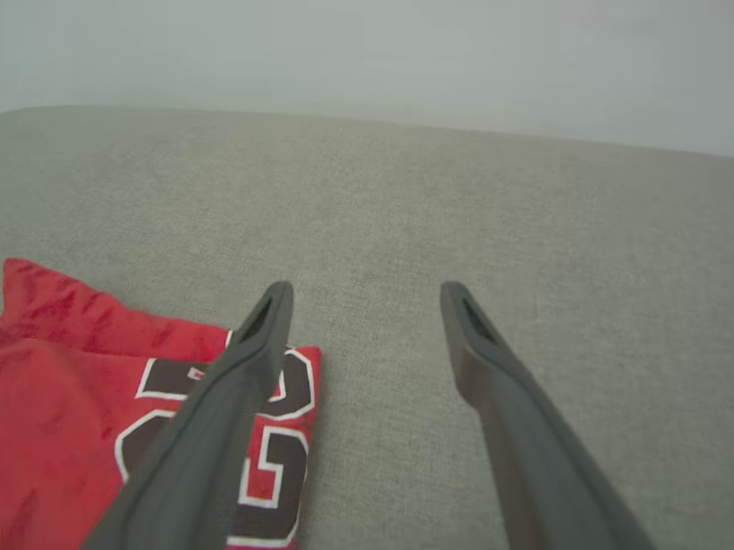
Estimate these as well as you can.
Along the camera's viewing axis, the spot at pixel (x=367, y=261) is 26.2 cm out.
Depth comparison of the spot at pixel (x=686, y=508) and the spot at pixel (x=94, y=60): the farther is the spot at pixel (x=94, y=60).
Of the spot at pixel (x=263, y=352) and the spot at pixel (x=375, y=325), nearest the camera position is the spot at pixel (x=263, y=352).
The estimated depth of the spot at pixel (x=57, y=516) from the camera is 14.6 cm.
